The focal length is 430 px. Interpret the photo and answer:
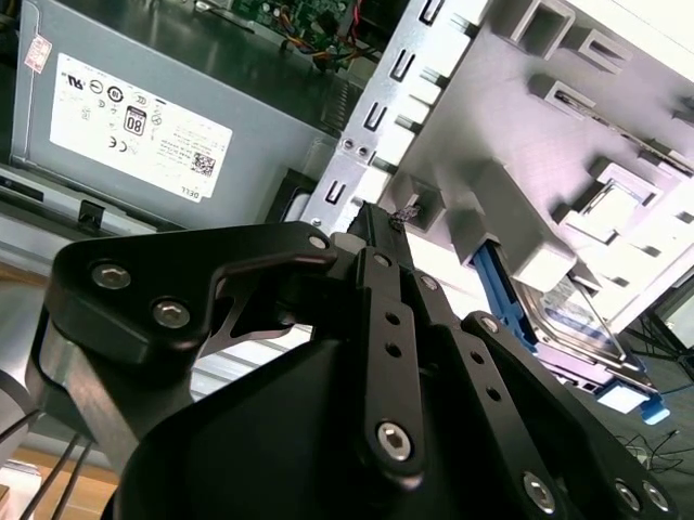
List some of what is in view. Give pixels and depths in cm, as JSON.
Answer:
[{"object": "disk", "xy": [569, 319], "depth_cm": 30.1}]

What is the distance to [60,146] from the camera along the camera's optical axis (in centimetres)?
20.0

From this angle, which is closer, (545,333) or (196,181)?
(196,181)

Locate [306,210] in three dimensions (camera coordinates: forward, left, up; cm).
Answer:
(19.8, 1.8, 2.2)

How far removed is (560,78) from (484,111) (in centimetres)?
5.8

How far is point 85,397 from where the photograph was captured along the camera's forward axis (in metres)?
0.07

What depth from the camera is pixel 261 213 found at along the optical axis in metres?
0.21

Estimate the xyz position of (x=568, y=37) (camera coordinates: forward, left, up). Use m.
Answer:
(0.298, -0.157, 0.155)

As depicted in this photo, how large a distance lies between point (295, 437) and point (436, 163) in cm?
32.1

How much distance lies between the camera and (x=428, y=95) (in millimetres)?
334

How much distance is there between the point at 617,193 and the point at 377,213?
292mm

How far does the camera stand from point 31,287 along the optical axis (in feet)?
1.43

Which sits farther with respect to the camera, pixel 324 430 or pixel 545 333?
pixel 545 333

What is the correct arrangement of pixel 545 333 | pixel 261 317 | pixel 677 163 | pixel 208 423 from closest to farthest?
pixel 208 423, pixel 261 317, pixel 545 333, pixel 677 163

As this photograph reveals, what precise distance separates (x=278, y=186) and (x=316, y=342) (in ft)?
0.43

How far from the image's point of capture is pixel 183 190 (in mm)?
210

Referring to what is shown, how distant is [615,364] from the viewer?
27.9 cm

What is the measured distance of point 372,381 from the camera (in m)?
0.07
